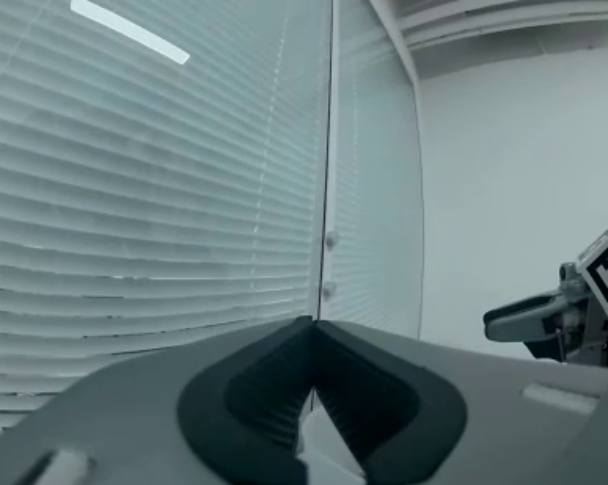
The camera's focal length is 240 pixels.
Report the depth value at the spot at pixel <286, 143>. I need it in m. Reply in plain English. From the look of it, the spot at pixel <286, 143> is 0.437 m from the camera.
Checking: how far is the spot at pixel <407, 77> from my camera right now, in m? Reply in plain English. The distance between the lens and the spot at pixel <407, 77> is 1.325 m.
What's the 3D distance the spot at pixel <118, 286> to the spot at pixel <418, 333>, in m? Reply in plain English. The actual distance between the spot at pixel <118, 286> and the spot at pixel <418, 333> is close to 1.570 m.
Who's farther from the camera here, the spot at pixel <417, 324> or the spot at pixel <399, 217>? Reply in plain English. Of the two, the spot at pixel <417, 324> and the spot at pixel <399, 217>, the farther is the spot at pixel <417, 324>.
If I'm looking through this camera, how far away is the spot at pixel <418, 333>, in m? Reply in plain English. The picture puts the spot at pixel <418, 333> at a depth of 1.388 m.
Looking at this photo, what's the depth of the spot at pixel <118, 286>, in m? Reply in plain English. The spot at pixel <118, 286> has a depth from the camera of 0.233 m.
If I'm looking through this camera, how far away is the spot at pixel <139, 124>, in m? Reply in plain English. The spot at pixel <139, 124> sits 0.231 m from the camera.
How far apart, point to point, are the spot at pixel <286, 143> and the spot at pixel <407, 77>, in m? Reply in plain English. The estimated distance from the spot at pixel <407, 77> to the spot at pixel <286, 143> is 1.506 m.
